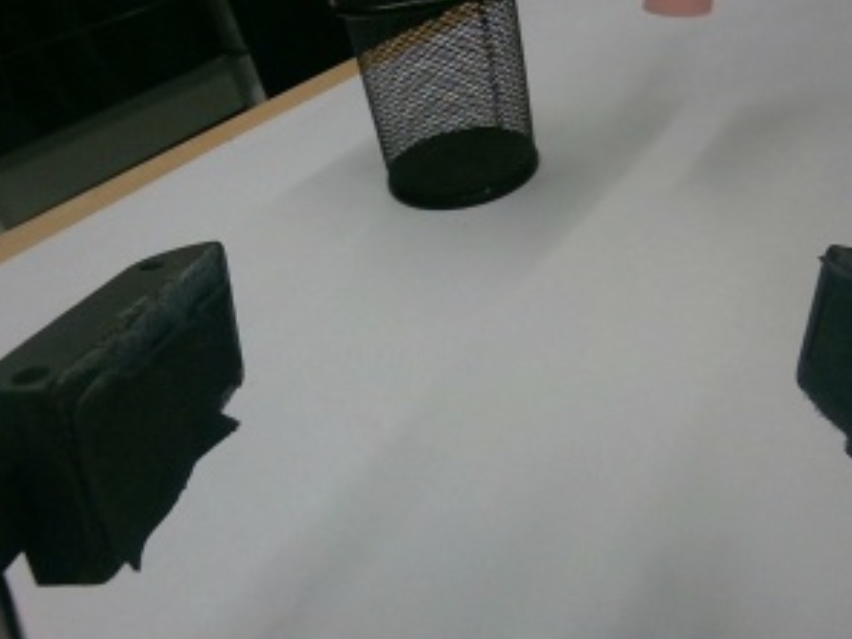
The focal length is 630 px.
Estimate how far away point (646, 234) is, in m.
0.27
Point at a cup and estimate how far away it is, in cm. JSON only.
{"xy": [430, 12], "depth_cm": 25.8}
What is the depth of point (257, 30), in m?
1.76
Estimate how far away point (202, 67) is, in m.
1.73
